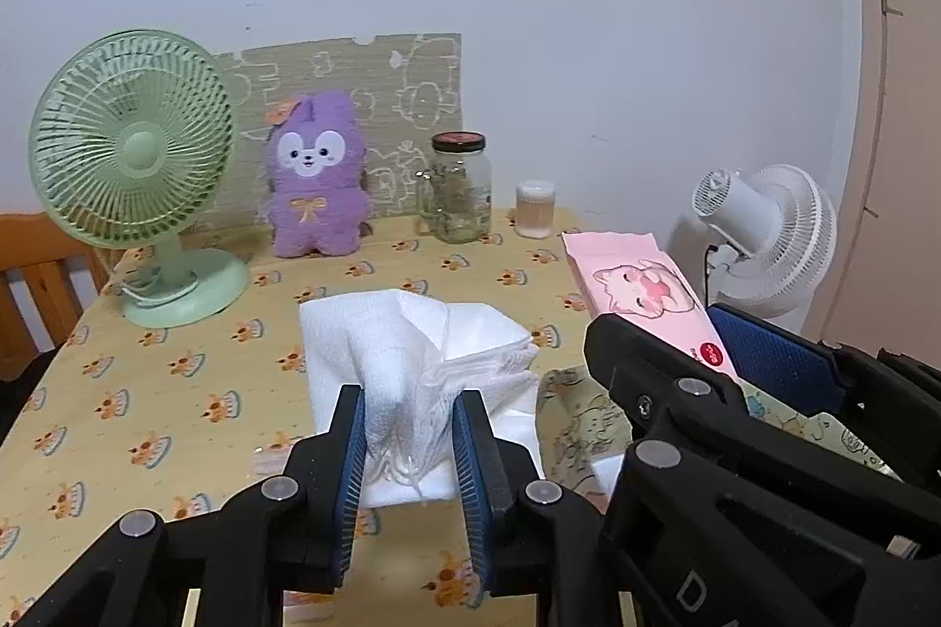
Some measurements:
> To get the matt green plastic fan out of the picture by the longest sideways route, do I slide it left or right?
Right.
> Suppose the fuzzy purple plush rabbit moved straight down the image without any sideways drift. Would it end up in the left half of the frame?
Yes.
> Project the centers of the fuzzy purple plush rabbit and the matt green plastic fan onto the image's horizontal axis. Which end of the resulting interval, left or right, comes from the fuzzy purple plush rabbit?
Right.
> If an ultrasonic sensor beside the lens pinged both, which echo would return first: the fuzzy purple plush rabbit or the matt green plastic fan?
The matt green plastic fan.
